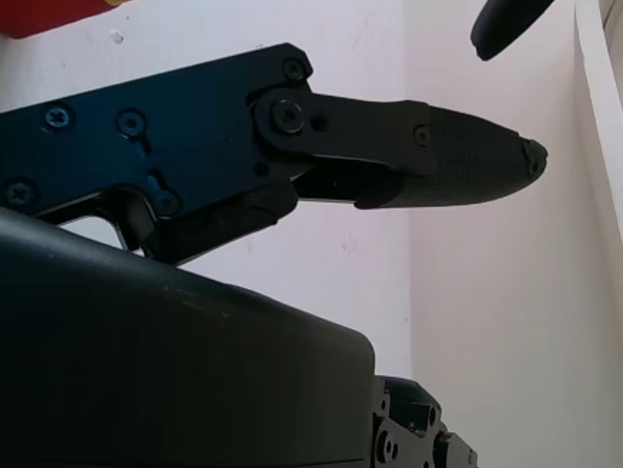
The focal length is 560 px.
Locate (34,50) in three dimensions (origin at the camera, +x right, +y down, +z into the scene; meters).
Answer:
(-0.096, -0.064, 0.193)

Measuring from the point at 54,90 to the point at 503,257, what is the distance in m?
0.612

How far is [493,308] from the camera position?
686mm

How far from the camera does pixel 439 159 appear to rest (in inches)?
4.07

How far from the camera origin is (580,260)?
67.7cm

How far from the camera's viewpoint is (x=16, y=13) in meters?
0.170

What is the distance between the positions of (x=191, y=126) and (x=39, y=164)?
2.2cm

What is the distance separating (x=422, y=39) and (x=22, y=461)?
891 millimetres

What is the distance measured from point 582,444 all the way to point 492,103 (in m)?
0.460

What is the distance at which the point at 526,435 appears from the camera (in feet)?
2.057

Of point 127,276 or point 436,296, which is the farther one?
point 436,296

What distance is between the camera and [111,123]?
8.0 cm

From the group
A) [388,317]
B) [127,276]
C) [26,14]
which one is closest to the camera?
[127,276]

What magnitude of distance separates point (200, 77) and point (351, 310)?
416 mm

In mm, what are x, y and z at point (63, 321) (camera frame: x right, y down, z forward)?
(-25, 9, 57)

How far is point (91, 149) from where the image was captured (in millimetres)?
78

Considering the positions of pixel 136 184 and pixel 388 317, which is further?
pixel 388 317

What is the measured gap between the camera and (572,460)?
0.604 meters

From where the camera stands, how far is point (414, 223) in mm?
742

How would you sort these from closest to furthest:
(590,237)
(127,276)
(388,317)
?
(127,276), (388,317), (590,237)

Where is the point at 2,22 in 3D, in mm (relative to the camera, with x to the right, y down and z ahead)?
(-97, -67, 174)

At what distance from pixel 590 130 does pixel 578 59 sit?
131mm
